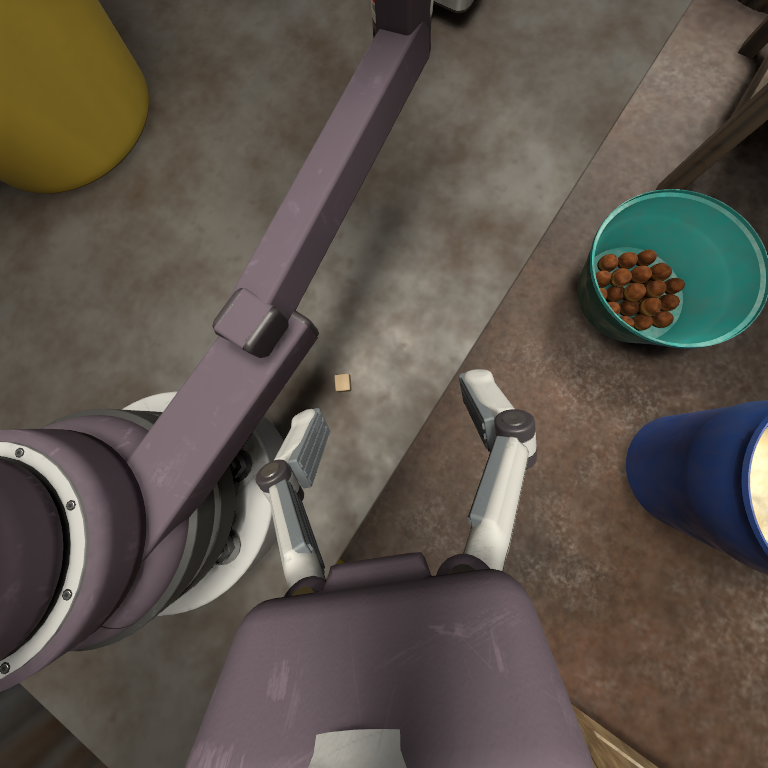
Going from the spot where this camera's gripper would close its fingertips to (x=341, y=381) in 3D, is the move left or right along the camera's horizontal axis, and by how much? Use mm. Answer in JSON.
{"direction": "left", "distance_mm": 43}

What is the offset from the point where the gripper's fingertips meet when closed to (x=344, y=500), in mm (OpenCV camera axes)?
(-39, 92, 138)

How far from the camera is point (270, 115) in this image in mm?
329

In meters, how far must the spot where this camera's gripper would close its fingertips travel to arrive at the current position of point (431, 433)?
0.96

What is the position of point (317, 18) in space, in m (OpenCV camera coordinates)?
(-0.079, -0.434, 0.346)

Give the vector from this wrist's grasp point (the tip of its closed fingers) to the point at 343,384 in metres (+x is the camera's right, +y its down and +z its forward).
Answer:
(-0.041, -0.014, 0.142)

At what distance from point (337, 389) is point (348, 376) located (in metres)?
0.02

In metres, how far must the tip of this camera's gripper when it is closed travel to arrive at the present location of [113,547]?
0.14

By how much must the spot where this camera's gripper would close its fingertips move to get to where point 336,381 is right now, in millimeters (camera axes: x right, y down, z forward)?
(-47, -17, 143)

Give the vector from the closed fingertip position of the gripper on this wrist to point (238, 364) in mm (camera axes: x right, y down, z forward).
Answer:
(-83, -25, 30)

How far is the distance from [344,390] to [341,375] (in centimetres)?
1.4

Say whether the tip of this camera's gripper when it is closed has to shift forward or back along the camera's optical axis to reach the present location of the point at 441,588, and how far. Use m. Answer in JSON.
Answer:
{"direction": "back", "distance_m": 0.080}

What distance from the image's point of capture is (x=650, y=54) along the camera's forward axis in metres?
0.32

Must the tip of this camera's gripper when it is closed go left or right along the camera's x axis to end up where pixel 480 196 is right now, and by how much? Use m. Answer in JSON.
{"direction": "right", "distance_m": 0.097}

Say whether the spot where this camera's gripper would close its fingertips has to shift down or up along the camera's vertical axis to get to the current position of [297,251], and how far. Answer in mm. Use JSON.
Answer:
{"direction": "up", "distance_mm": 81}

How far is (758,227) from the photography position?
3.623 ft

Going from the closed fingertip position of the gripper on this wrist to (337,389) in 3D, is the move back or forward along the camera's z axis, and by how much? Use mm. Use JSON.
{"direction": "forward", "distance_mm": 142}

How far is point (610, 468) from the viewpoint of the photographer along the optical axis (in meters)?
1.01

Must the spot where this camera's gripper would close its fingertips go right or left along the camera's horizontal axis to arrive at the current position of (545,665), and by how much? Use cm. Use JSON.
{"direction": "right", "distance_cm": 1.9}

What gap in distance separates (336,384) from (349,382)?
1.2 centimetres
